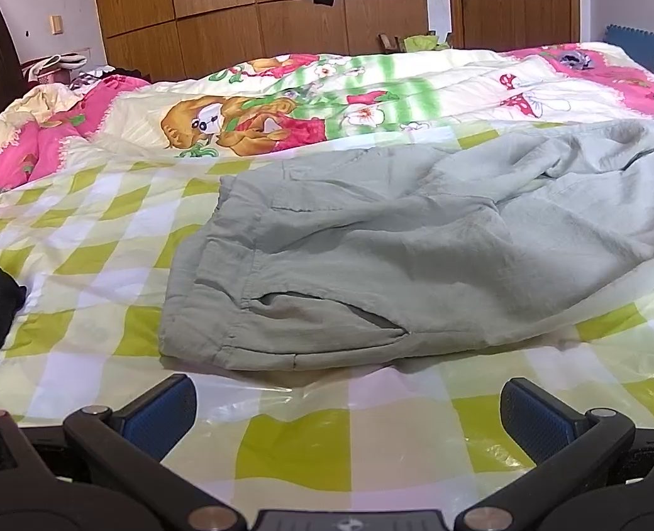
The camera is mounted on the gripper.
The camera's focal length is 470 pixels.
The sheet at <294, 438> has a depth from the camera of 9 inches.
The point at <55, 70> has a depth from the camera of 54 inches.
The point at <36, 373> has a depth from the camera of 11 inches.
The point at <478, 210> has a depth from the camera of 15 inches.
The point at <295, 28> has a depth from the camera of 83 inches.
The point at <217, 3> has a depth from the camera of 79 inches.
